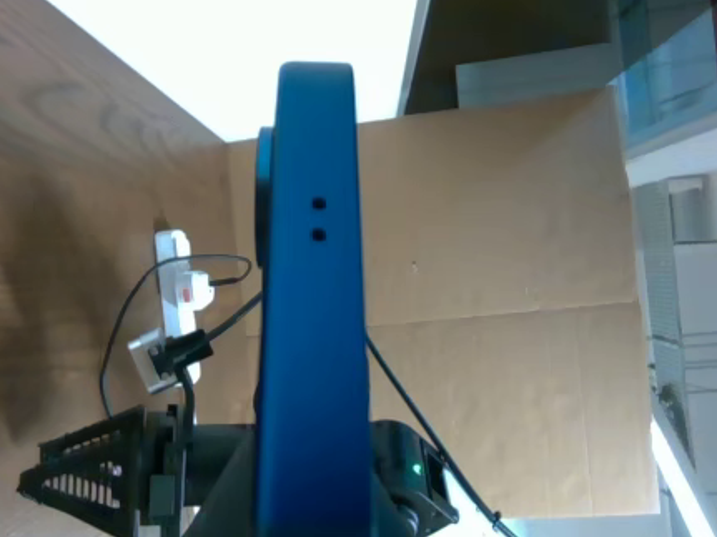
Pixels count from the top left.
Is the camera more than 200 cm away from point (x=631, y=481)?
No.
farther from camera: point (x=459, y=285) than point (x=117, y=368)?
Yes.
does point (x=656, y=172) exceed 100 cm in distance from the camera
Yes.
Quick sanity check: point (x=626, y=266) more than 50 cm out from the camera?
Yes.
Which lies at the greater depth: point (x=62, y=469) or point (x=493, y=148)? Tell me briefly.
That's point (x=493, y=148).
